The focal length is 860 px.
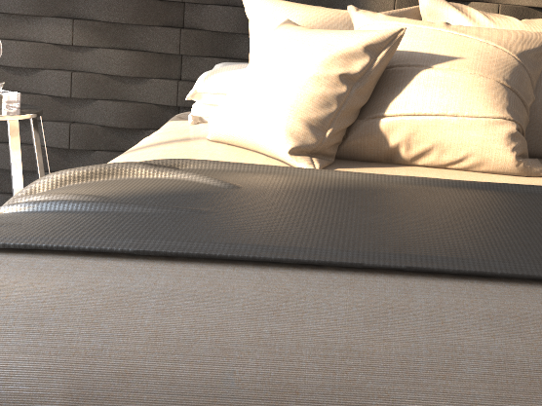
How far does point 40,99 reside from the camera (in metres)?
3.43

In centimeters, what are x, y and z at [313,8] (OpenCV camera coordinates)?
(13, -62, 273)

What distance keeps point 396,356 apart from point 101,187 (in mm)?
849

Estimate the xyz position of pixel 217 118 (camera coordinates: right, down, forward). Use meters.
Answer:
(-0.14, -0.24, 2.41)

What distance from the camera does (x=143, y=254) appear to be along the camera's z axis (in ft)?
4.86

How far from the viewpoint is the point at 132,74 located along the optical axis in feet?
11.0

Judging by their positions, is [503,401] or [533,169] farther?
[533,169]

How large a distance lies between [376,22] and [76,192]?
1063 millimetres

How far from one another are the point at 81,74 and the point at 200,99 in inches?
27.2

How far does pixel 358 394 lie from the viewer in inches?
48.7

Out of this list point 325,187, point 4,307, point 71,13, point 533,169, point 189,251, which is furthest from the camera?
point 71,13

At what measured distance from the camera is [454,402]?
1223 millimetres

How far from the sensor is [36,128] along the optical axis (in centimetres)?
293

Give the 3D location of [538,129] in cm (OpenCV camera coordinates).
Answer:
(81, -22, 251)

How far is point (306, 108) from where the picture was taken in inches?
86.3

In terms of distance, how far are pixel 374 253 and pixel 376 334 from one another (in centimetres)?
21

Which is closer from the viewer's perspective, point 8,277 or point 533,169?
point 8,277

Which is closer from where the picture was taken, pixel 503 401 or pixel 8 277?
pixel 503 401

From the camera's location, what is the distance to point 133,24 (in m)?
3.35

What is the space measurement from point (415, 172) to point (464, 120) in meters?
0.19

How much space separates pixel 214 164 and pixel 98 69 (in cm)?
152

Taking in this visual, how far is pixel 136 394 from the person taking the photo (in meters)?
1.26

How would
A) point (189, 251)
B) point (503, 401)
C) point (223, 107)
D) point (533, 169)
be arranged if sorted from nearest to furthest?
point (503, 401), point (189, 251), point (533, 169), point (223, 107)
